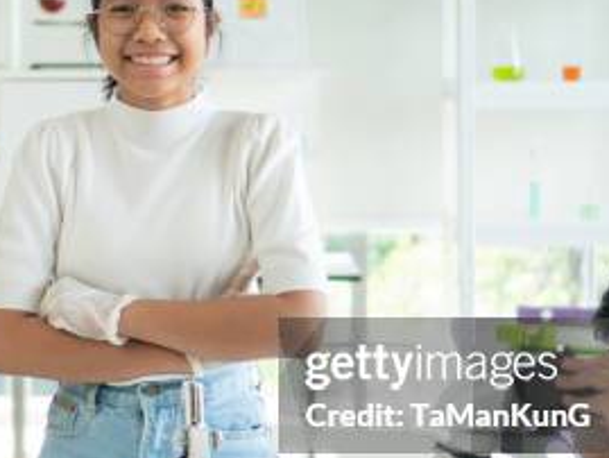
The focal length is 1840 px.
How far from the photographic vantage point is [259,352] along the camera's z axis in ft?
8.20

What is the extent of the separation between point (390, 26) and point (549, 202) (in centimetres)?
76

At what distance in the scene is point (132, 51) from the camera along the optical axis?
103 inches

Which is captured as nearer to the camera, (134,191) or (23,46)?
(134,191)

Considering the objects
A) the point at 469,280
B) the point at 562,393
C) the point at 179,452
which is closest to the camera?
the point at 562,393

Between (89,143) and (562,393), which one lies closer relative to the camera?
(562,393)

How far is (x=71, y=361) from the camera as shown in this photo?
2.49 m

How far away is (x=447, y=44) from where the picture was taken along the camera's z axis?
588cm

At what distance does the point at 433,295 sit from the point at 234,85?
38.7 inches

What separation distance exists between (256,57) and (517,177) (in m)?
0.92

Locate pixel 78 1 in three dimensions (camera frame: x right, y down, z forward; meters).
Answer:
(-0.72, -0.73, 5.87)

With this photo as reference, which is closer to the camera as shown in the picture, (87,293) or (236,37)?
(87,293)

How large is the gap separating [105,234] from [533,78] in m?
3.52

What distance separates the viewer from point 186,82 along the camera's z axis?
105 inches

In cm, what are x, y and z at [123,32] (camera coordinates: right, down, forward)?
(-26, -28, 264)

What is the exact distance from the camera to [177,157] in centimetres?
262

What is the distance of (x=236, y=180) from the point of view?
2.61m

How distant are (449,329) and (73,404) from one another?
3.21 m

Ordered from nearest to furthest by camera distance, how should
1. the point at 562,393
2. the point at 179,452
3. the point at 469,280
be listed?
1. the point at 562,393
2. the point at 179,452
3. the point at 469,280

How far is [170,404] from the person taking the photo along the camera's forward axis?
2495 mm

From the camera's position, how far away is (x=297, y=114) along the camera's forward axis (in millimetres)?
5729

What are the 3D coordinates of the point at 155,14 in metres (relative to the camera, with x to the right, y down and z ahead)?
(-0.21, -0.31, 2.63)

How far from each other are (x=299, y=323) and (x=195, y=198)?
0.23 meters
